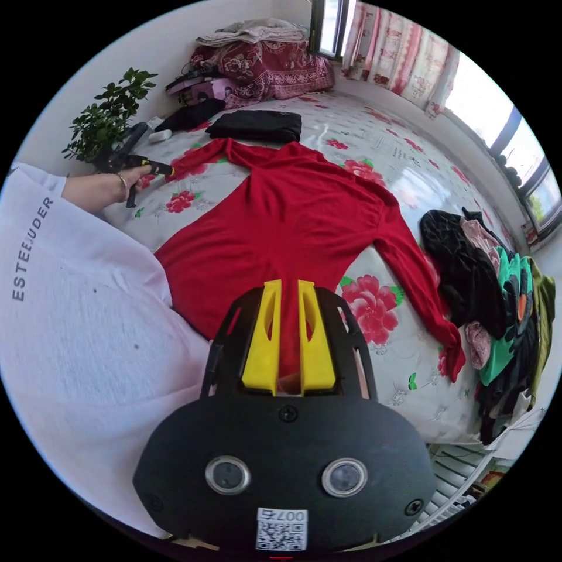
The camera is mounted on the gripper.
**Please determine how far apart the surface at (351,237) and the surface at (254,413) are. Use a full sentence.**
In the real scene, the surface at (351,237) and the surface at (254,413) are separated by 13.0 inches, point to point.

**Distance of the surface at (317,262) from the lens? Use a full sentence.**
The camera sees the surface at (317,262) at a depth of 11.4 inches.

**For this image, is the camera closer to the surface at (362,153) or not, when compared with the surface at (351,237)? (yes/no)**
No

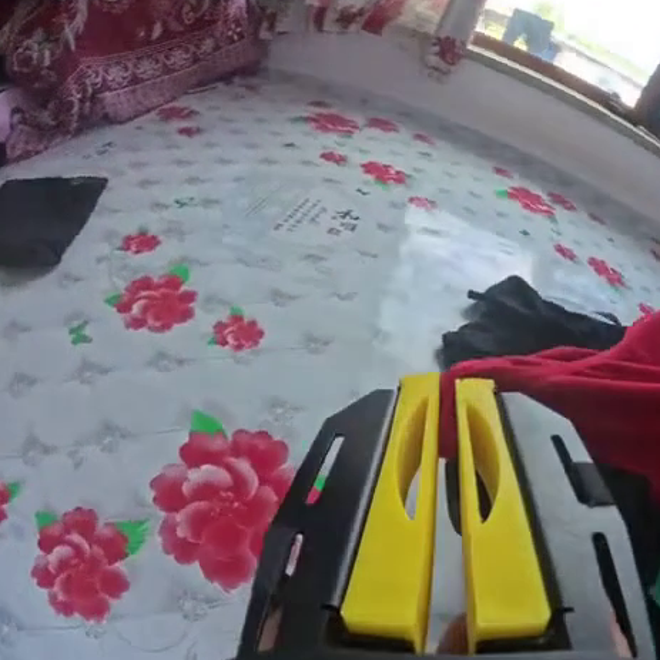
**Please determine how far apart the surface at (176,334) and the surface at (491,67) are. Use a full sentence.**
In the real scene, the surface at (176,334) and the surface at (491,67) are separated by 58.8 inches, point to point.

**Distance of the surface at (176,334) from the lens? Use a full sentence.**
The camera sees the surface at (176,334) at a depth of 23.6 inches.

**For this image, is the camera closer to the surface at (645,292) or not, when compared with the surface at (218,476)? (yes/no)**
No

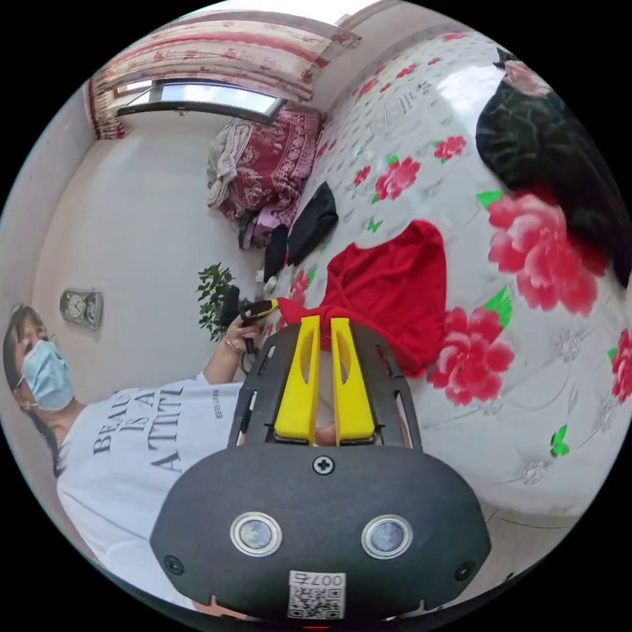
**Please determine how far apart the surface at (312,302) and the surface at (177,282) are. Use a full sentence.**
In the real scene, the surface at (312,302) and the surface at (177,282) are separated by 42.2 inches, point to point.

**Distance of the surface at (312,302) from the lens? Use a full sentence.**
The camera sees the surface at (312,302) at a depth of 23.8 inches.

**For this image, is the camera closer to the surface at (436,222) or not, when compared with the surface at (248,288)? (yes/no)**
Yes

